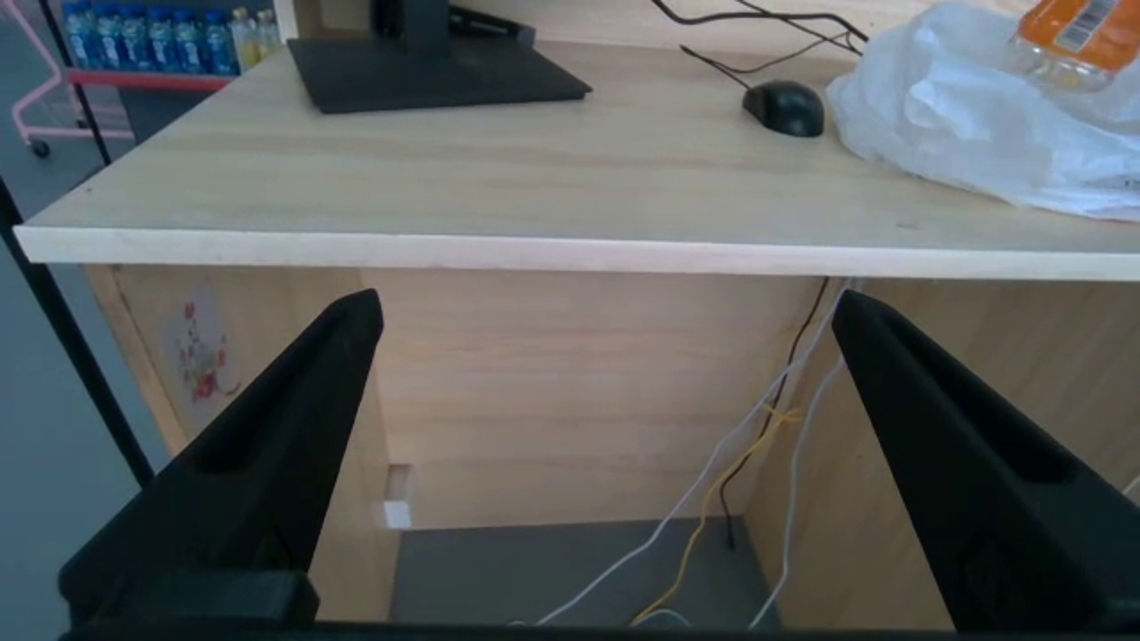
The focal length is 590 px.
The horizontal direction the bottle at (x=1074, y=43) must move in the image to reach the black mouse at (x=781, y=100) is left.
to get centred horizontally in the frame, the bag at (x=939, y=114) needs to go left.
